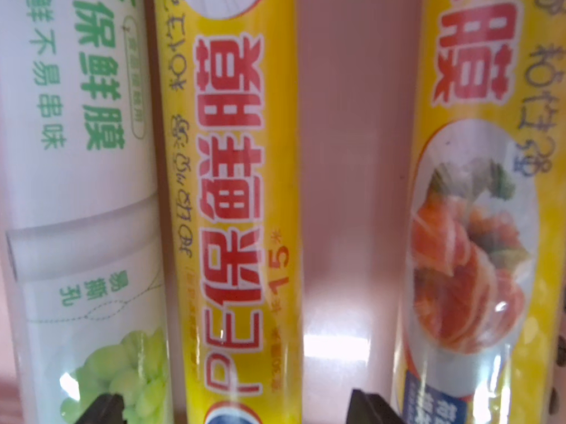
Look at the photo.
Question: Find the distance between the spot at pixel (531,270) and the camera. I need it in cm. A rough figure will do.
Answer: 10 centimetres.

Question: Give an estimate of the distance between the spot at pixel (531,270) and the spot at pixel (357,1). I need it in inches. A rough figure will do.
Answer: Around 4 inches, point to point.

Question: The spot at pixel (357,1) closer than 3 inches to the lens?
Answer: No.

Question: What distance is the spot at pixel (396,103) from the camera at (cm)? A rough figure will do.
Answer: Roughly 13 centimetres from the viewpoint.

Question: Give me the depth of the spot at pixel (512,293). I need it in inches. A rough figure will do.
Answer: Roughly 4 inches.

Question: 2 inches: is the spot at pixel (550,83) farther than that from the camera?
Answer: Yes.

